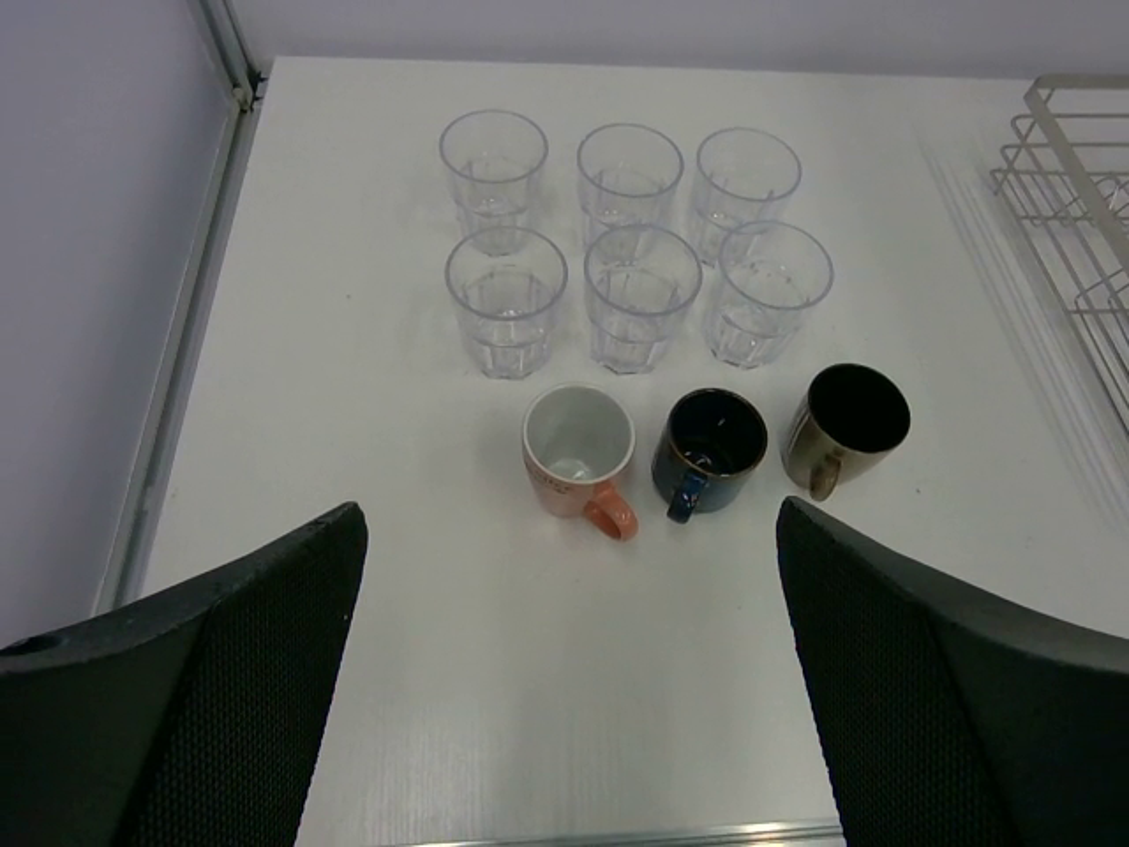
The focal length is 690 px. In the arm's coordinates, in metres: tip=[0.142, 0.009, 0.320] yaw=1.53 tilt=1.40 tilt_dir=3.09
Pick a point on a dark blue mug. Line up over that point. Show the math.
Dark blue mug: pixel (715, 436)
Going straight down, the gripper lands at: (536, 709)
Gap right in the picture ≈ 0.118 m
Gap up in the picture ≈ 0.170 m
Picture right, in the arm's axes = (cos(yaw), sin(yaw)) = (cos(1.53), sin(1.53)) = (0.041, 0.999)
Picture up, in the arm's axes = (-sin(yaw), cos(yaw)) = (-0.999, 0.041)
Move = gap right * picture right + gap up * picture up = 0.118 * (0.041, 0.999) + 0.170 * (-0.999, 0.041) = (-0.165, 0.125) m
Target = tip + move = (0.142, 0.009) + (-0.165, 0.125) = (-0.023, 0.134) m
Distance to move = sqrt((-0.165)^2 + 0.125^2) = 0.207 m
Lined up already (within 0.02 m)? 0.207 >= 0.02, so no
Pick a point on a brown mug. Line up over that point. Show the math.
Brown mug: pixel (852, 419)
Going straight down, the gripper lands at: (536, 709)
Gap right in the picture ≈ 0.214 m
Gap up in the picture ≈ 0.182 m
Picture right, in the arm's axes = (cos(yaw), sin(yaw)) = (cos(1.53), sin(1.53)) = (0.041, 0.999)
Picture up, in the arm's axes = (-sin(yaw), cos(yaw)) = (-0.999, 0.041)
Move = gap right * picture right + gap up * picture up = 0.214 * (0.041, 0.999) + 0.182 * (-0.999, 0.041) = (-0.173, 0.221) m
Target = tip + move = (0.142, 0.009) + (-0.173, 0.221) = (-0.031, 0.230) m
Distance to move = sqrt((-0.173)^2 + 0.221^2) = 0.281 m
Lined up already (within 0.02 m)? 0.281 >= 0.02, so no
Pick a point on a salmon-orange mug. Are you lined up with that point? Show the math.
Salmon-orange mug: pixel (577, 433)
Going straight down, the gripper lands at: (536, 709)
Gap right in the picture ≈ 0.023 m
Gap up in the picture ≈ 0.170 m
Picture right, in the arm's axes = (cos(yaw), sin(yaw)) = (cos(1.53), sin(1.53)) = (0.041, 0.999)
Picture up, in the arm's axes = (-sin(yaw), cos(yaw)) = (-0.999, 0.041)
Move = gap right * picture right + gap up * picture up = 0.023 * (0.041, 0.999) + 0.170 * (-0.999, 0.041) = (-0.169, 0.030) m
Target = tip + move = (0.142, 0.009) + (-0.169, 0.030) = (-0.027, 0.039) m
Distance to move = sqrt((-0.169)^2 + 0.030^2) = 0.172 m
Lined up (within 0.02 m)? 0.172 >= 0.02, so no
